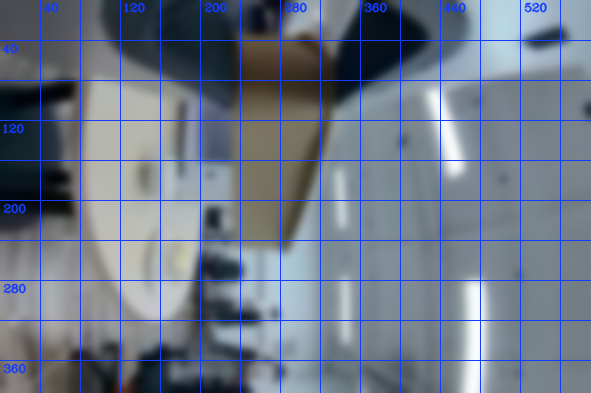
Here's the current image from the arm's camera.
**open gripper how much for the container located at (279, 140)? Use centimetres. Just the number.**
5

